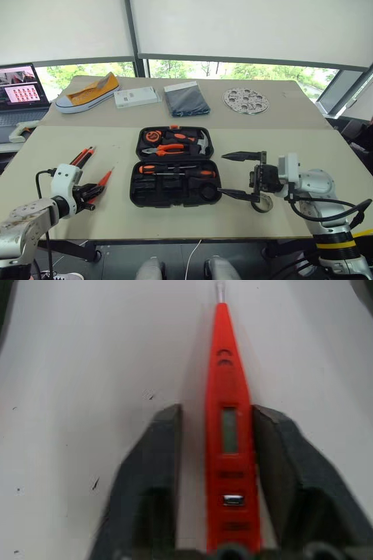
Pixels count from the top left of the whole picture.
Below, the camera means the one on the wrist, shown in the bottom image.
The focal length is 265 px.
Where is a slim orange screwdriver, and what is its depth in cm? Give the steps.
Pixel: (226, 420)
Opposite edges: (205, 415), (251, 414)
Apparent span = sqrt((251 - 205)**2 + (415 - 414)**2) = 46 px
Actual span ~ 1.7 cm
Distance from the camera = focal length * actual span / apparent span = 265 * 1.7 / 46 = 9.8 cm
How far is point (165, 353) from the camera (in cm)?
10.7
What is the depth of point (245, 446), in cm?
9.0
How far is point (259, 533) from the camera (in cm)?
8.3
